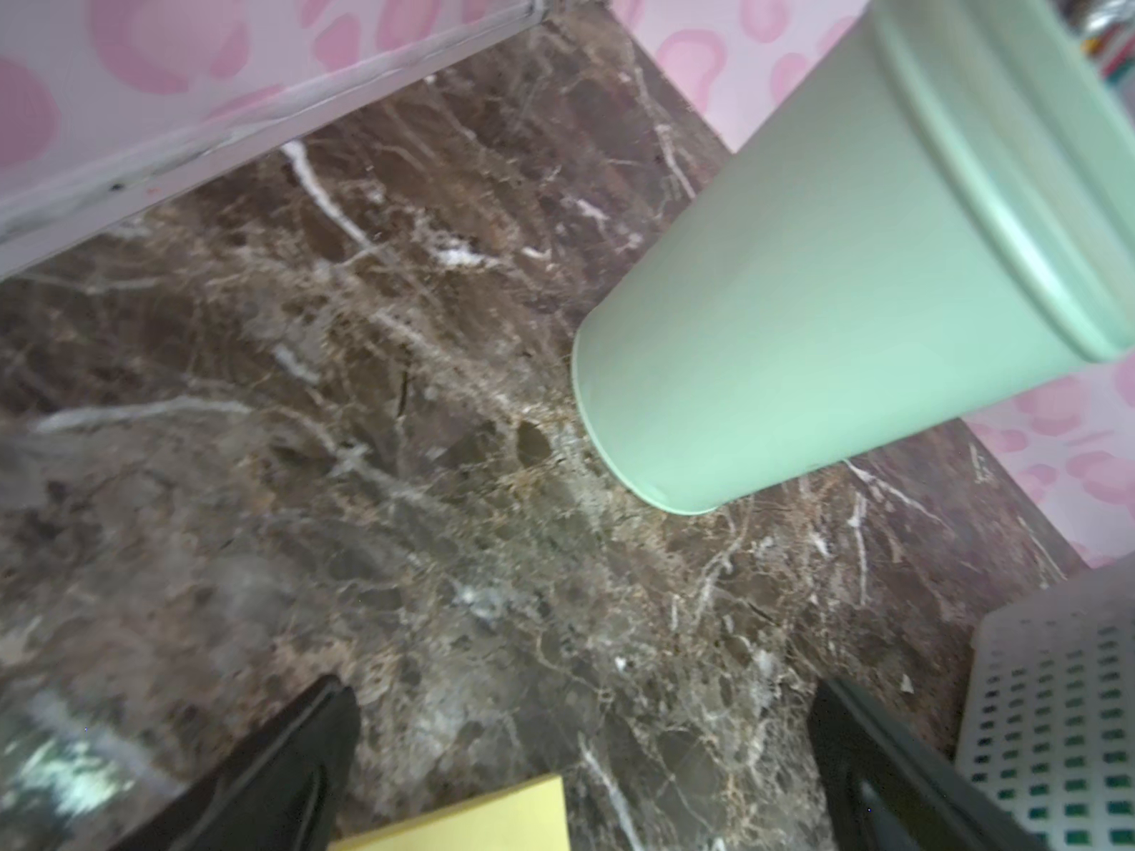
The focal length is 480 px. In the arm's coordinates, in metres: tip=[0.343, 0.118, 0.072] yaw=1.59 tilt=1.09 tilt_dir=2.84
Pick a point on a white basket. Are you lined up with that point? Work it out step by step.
White basket: pixel (1093, 746)
Spot straight below the gripper: (480, 708)
Offset right in the picture ≈ 0.225 m
Offset up in the picture ≈ -0.010 m
Picture right, in the arm's axes = (cos(yaw), sin(yaw)) = (cos(1.59), sin(1.59)) = (-0.019, 1.000)
Picture up, in the arm's axes = (-sin(yaw), cos(yaw)) = (-1.000, -0.019)
Move = offset right × picture right + offset up × picture up = 0.225 × (-0.019, 1.000) + (-0.010) × (-1.000, -0.019) = (0.006, 0.225) m
New position = tip + move = (0.343, 0.118) + (0.006, 0.225) = (0.349, 0.343) m
Distance to move = √(0.006² + 0.225²) = 0.225 m
Lined up (within 0.02 m)? 0.225 ≥ 0.02, so no
